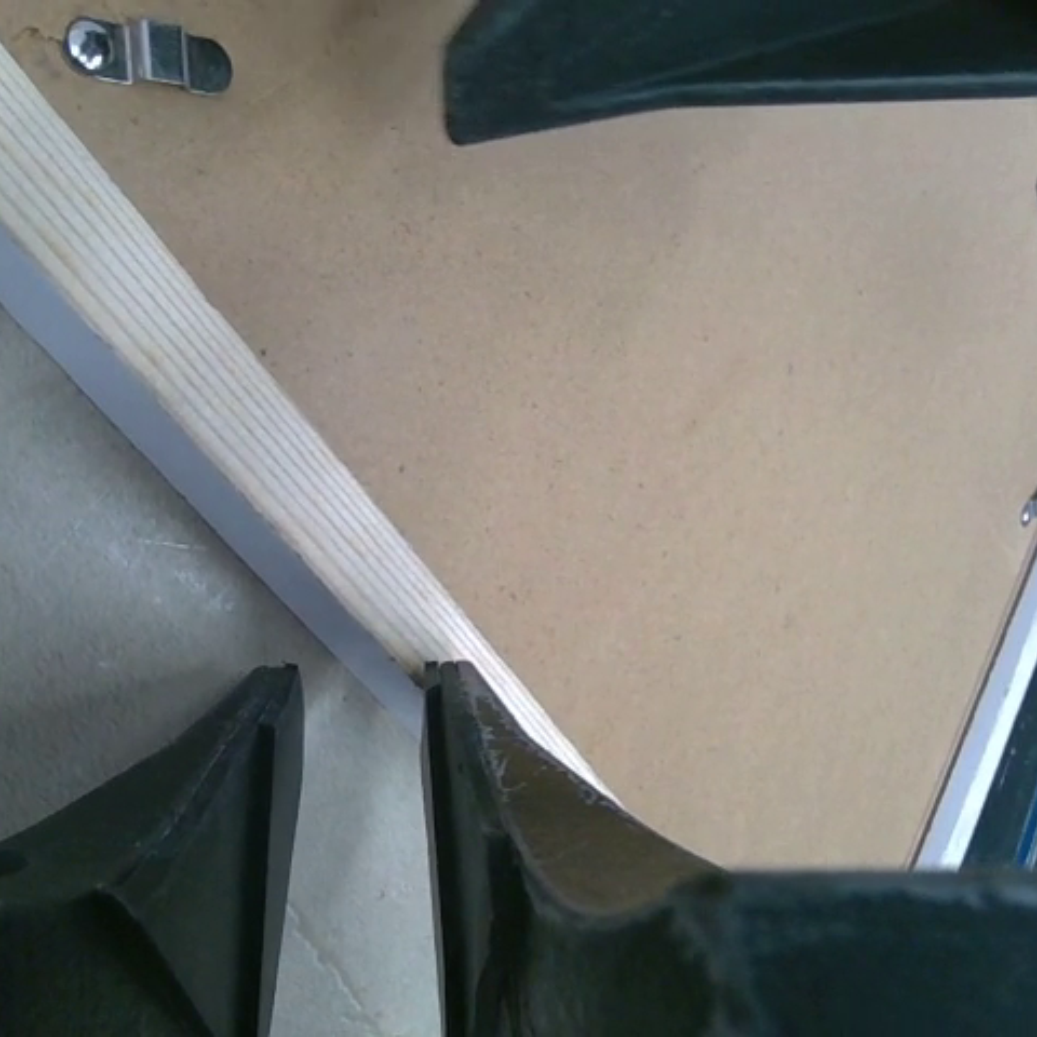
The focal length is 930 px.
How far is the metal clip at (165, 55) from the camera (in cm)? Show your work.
True size ~ 2.2 cm
Edges: (66, 41), (229, 65)
Apparent size = sqrt((229 - 66)**2 + (65 - 41)**2) = 165 px
Distance from the camera = focal length * true size / apparent size = 930 * 2.2 / 165 = 12.4 cm
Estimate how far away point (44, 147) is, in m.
0.105
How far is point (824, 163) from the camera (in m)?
0.238
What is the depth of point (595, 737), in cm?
19.8
